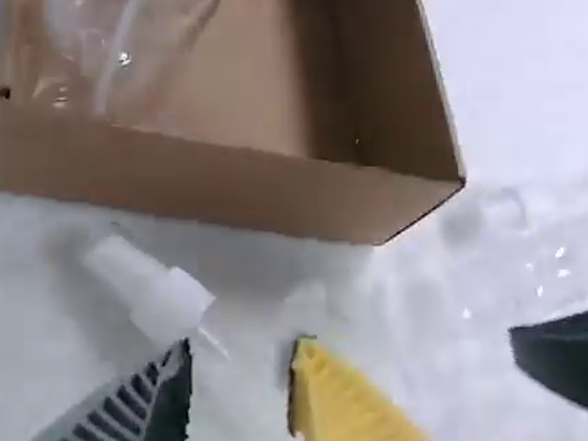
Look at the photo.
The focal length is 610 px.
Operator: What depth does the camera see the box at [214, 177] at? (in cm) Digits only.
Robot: 20.3
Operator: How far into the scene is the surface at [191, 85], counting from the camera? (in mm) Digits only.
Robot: 252
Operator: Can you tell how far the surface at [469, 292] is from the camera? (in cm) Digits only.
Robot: 27.7
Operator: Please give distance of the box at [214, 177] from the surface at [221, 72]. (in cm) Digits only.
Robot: 7.8
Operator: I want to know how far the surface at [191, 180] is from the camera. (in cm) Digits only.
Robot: 20.4
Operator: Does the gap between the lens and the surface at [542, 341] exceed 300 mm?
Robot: no
